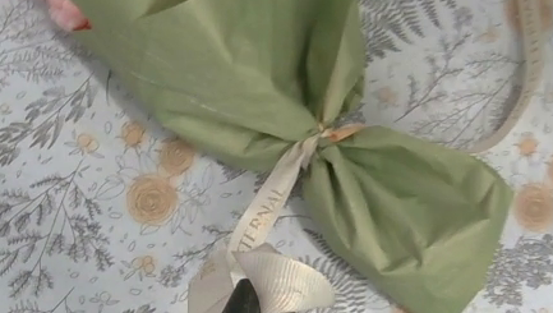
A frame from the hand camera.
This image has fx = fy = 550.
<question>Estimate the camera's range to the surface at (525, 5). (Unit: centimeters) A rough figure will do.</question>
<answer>50 cm.</answer>
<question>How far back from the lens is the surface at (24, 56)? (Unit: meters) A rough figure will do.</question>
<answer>0.45 m.</answer>
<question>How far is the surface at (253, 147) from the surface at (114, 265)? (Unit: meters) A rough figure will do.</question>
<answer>0.15 m.</answer>
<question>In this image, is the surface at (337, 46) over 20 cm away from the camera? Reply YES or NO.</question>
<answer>YES.</answer>
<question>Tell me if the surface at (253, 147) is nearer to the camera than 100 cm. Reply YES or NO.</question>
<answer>YES.</answer>
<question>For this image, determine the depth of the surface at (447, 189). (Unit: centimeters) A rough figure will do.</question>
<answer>41 cm.</answer>
